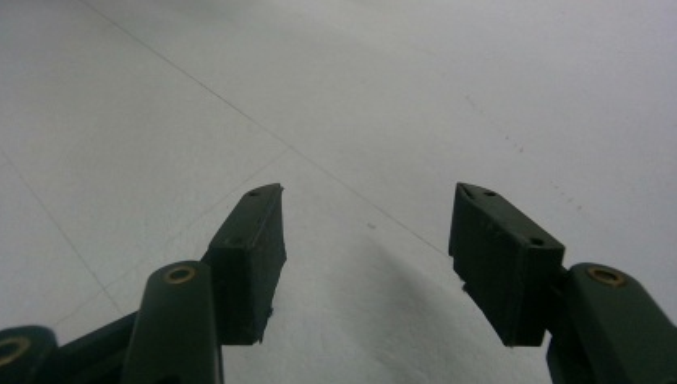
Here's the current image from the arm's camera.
Operator: Point (144,213) from point (442,75), distance (m)?
Robot: 0.166
Operator: Compare the depth of point (136,307) and point (277,119); which is closer to the camera?
Robot: point (136,307)
Operator: Where along the depth axis is point (26,25), counting from the camera (m)?
Robot: 0.228
Operator: How far does point (442,75) lie from the point of view of this shot (m)?
Robot: 0.198
